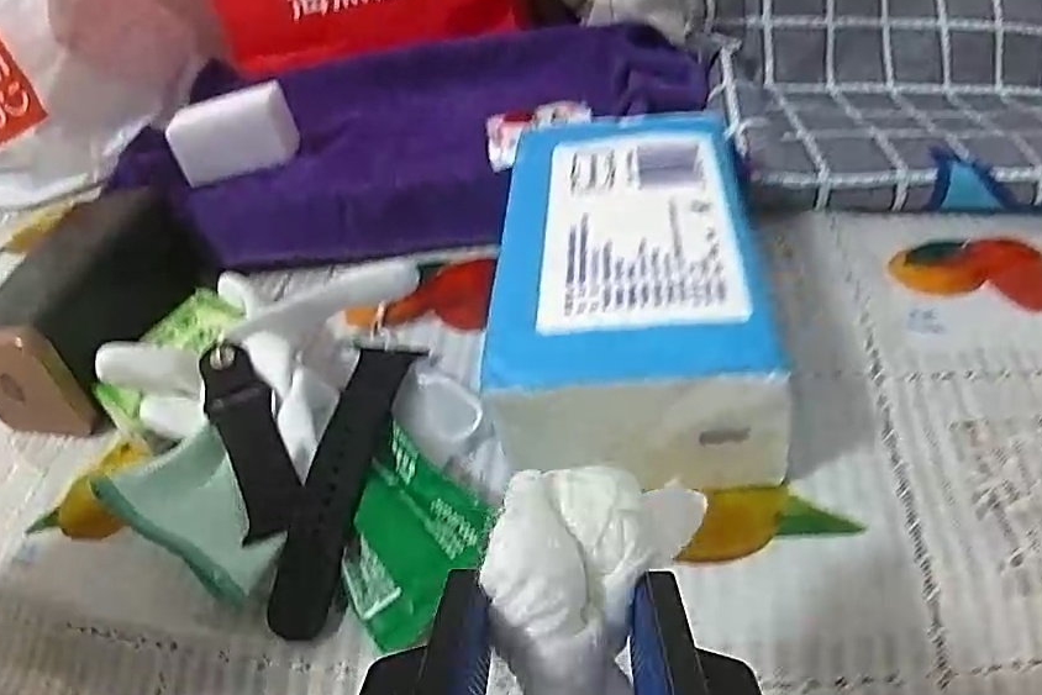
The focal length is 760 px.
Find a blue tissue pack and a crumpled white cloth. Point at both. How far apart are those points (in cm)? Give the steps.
Blue tissue pack: pixel (633, 290), depth ≈ 23.3 cm
Crumpled white cloth: pixel (578, 562), depth ≈ 11.7 cm
Gap in the image plane ≈ 6.2 cm
Depth gap = 23.3 − 11.7 = 11.6 cm
Total distance = √(gap in the image plane² + depth gap²) = √(6.2² + 11.6²) = 13.2 cm
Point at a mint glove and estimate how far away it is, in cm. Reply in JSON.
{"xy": [189, 500], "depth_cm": 23.9}
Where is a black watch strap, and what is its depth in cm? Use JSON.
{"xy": [312, 512], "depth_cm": 24.5}
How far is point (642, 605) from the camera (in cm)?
11.0
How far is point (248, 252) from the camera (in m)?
0.369
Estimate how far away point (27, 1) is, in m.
0.385
